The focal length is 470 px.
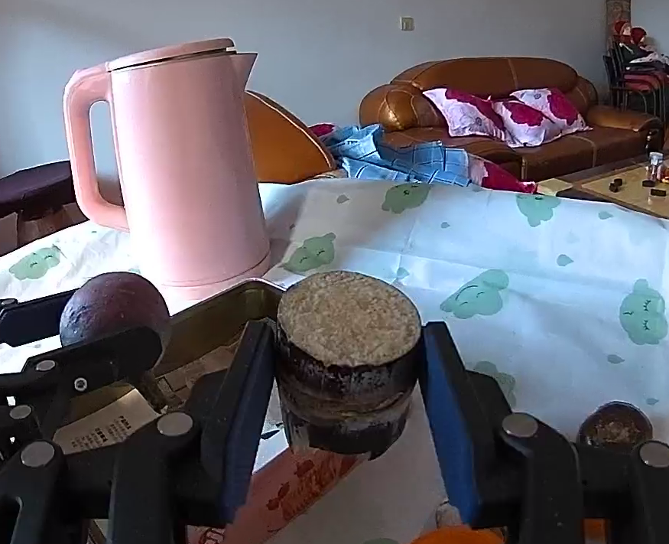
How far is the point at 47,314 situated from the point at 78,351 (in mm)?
59

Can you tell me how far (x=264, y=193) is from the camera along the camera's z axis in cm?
55.0

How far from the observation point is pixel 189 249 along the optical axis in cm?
41.1

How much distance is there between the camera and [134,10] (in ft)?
6.581

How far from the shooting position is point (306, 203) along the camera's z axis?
0.514m

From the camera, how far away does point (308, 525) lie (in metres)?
0.212

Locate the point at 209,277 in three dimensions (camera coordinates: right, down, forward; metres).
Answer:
(-0.115, 0.006, 0.423)

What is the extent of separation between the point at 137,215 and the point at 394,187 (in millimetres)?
261

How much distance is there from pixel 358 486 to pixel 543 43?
3.922 metres

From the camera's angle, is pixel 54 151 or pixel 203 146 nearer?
pixel 203 146

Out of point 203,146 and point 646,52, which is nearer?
point 203,146

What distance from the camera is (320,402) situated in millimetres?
111

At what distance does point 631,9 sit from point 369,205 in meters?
4.562

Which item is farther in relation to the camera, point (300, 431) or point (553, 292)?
point (553, 292)

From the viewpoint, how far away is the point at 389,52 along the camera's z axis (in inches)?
106.76

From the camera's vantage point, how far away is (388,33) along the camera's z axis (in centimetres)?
265.7

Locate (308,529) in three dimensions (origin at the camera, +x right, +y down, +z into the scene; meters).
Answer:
(-0.013, 0.129, 0.209)

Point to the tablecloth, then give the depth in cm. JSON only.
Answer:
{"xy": [605, 284], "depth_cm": 35.1}
